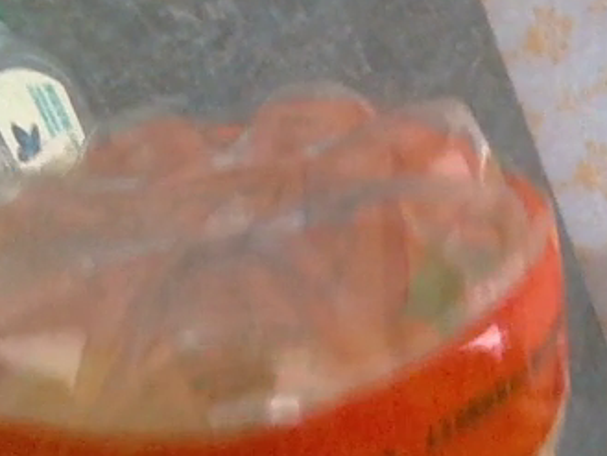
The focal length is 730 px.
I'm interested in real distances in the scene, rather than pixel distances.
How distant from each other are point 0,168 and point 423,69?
0.40m

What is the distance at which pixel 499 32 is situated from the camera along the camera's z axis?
29.18 inches

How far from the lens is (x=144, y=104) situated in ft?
1.24

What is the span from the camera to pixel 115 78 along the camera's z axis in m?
0.37

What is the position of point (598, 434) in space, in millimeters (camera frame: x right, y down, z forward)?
(249, 174, 583)

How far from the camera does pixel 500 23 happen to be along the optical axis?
739 millimetres

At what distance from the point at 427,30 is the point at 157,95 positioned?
298 mm

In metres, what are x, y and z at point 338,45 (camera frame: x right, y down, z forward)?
(0.025, -0.125, 0.512)

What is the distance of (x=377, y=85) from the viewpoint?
0.53 metres

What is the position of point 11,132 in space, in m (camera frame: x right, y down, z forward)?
(-0.099, -0.032, 0.258)

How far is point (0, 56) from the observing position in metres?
0.27

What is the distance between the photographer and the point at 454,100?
599 millimetres

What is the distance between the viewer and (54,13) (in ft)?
1.19

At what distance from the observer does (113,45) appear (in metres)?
0.38
